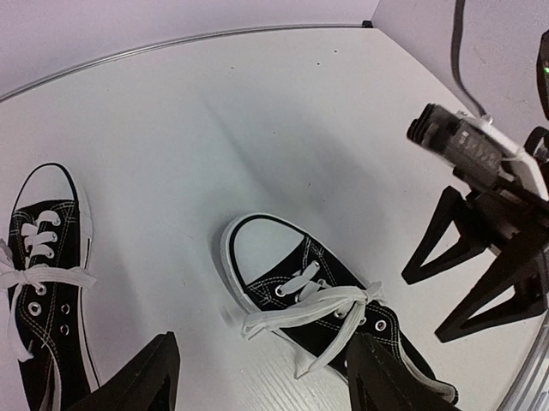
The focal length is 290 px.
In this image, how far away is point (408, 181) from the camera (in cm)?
36.2

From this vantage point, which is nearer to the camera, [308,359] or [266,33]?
[308,359]

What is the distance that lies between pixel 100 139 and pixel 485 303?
0.391 m

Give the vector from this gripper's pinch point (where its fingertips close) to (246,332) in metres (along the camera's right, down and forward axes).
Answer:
(-0.018, 0.060, 0.136)

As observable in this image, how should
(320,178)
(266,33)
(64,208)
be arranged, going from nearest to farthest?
1. (64,208)
2. (320,178)
3. (266,33)

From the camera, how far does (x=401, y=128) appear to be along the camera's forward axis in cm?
42.0

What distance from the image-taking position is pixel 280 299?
219 millimetres

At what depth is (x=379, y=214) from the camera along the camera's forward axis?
32.5 cm

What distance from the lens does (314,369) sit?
0.668ft

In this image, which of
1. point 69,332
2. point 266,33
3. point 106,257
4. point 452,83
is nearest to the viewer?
point 69,332

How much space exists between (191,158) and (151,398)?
10.66 inches

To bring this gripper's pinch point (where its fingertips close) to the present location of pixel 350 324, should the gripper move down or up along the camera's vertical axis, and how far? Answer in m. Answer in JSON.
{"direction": "down", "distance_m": 0.042}

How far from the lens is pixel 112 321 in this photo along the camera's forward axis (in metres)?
0.213

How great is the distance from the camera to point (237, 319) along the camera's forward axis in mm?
237

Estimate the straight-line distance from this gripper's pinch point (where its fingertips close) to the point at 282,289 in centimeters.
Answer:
12.8

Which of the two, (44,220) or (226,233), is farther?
(226,233)

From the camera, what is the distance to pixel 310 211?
30.9 centimetres

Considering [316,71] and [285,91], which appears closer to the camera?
[285,91]

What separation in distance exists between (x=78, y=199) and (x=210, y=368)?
0.619 feet

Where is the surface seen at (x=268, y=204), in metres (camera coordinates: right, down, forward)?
(0.001, 0.004, 0.303)

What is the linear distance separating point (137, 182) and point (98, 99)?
15.9 centimetres

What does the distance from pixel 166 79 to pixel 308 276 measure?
1.080 feet

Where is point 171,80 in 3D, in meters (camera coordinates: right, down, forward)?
(-0.136, -0.170, 0.377)

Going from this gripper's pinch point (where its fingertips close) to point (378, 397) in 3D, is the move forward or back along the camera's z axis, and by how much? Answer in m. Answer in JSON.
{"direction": "back", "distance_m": 0.026}

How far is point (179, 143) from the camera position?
0.322 metres

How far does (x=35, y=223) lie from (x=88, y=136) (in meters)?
0.148

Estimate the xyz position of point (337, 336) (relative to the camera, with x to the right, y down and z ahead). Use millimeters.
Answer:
(53, 102, 199)
